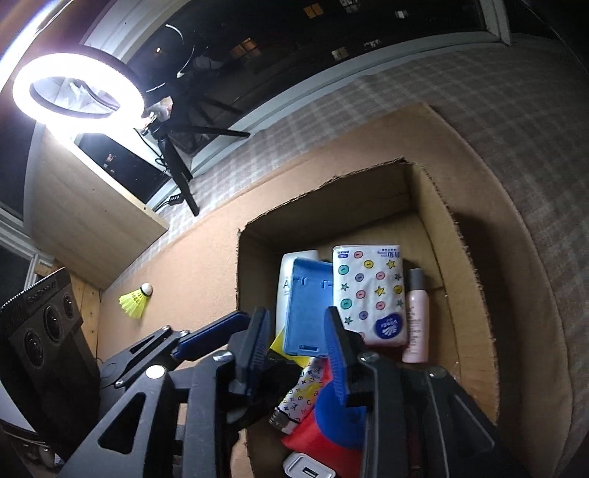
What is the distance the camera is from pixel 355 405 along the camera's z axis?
0.063 meters

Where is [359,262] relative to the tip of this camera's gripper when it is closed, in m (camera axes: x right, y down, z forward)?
(0.045, -0.030, 0.030)

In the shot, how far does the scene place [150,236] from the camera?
47.0cm

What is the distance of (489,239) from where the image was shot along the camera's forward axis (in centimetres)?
14.5

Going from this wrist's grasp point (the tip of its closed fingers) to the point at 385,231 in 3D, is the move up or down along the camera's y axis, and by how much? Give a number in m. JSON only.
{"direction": "up", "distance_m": 0.057}

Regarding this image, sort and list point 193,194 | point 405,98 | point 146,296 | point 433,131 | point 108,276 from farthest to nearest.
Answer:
point 108,276 → point 193,194 → point 146,296 → point 405,98 → point 433,131

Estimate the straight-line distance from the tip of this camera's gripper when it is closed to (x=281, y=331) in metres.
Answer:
0.052

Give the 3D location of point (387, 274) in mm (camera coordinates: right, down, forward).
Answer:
(65, 14, 150)

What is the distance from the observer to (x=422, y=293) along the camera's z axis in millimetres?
149

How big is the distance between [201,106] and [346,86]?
29.4 cm

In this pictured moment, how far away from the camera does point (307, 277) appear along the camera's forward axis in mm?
181

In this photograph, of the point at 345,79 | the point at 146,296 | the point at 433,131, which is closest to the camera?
the point at 433,131

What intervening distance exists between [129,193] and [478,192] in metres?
0.583

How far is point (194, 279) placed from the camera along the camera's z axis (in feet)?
1.099

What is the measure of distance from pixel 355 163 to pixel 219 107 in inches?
13.41

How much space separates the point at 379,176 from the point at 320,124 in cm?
21.3

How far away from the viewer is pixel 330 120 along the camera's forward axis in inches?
12.08

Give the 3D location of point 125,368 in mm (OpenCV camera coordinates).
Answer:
(-96, 65, 89)

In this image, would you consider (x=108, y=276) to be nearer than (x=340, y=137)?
No

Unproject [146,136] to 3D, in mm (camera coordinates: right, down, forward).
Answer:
(-322, -254, 364)

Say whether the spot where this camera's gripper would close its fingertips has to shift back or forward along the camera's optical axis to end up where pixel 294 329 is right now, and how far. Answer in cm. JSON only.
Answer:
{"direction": "forward", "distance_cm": 3.3}

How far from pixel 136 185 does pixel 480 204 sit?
71.5 centimetres

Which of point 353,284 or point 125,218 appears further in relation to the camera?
point 125,218

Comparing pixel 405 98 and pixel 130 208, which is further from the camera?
pixel 130 208

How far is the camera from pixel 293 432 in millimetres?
134

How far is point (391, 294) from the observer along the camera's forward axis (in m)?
0.145

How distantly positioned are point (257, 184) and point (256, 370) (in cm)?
30.1
